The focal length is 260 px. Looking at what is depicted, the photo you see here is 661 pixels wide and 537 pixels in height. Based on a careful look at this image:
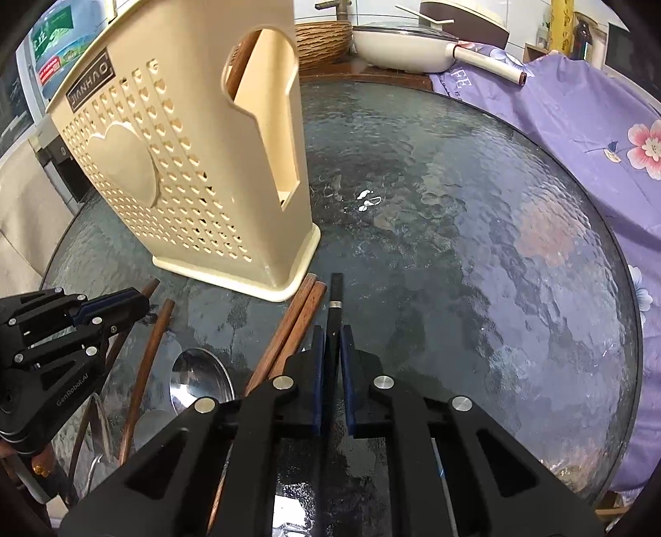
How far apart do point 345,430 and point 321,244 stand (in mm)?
117

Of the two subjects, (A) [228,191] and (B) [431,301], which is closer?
(A) [228,191]

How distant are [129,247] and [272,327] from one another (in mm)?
185

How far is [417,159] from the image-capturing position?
22.9cm

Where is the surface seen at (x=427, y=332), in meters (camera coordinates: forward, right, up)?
(0.131, 0.053, -0.035)

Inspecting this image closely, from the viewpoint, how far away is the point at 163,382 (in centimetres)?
12.1

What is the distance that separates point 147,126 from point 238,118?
1.35 inches

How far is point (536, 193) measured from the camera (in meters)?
0.20

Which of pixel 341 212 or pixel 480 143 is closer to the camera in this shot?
pixel 341 212

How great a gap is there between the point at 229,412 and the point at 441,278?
5.39 inches

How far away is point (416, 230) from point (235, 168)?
5.33 inches

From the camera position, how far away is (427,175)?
0.697 feet

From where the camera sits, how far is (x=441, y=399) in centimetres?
10.9

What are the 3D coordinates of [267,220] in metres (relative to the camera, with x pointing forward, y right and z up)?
(0.105, -0.027, 0.021)

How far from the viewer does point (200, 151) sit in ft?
0.22

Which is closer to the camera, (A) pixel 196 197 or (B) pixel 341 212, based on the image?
(A) pixel 196 197

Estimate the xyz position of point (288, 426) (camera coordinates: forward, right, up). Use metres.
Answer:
(0.064, -0.012, -0.047)

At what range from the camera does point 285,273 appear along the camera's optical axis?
140 mm

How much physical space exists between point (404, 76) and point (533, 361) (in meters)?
0.62

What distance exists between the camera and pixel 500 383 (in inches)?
4.25

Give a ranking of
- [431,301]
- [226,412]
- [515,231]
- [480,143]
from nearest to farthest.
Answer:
[226,412]
[431,301]
[515,231]
[480,143]

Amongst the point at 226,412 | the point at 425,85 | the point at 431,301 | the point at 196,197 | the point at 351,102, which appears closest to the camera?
the point at 226,412

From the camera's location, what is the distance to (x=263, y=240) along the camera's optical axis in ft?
0.36
